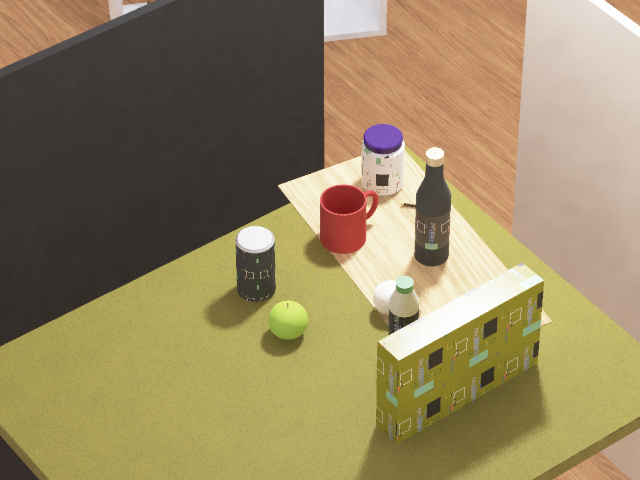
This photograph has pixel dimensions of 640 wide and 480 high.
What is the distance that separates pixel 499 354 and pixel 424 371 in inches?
6.63

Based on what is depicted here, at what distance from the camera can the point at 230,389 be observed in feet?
13.32

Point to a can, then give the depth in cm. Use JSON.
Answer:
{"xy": [255, 264], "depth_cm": 414.4}

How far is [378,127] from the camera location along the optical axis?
4369 mm

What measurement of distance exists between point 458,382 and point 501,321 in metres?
0.12

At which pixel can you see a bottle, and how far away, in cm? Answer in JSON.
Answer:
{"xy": [403, 304], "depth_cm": 404.8}

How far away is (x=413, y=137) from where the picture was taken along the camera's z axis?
5.69 meters

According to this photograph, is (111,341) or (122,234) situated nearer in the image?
(111,341)

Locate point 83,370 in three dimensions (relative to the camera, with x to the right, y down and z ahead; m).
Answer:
(-0.391, 0.215, 4.092)

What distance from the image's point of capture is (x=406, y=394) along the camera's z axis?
153.70 inches

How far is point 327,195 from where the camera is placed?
168.96 inches

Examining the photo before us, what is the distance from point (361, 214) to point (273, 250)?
19.0cm

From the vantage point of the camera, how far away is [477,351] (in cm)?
396.3

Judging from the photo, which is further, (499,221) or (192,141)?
(499,221)

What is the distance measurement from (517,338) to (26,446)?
31.88 inches

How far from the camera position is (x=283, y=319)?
410.2 cm

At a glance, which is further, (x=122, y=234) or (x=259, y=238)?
(x=122, y=234)

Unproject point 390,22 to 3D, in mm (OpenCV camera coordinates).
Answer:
(171, -527, 6007)

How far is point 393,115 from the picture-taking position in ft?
18.86
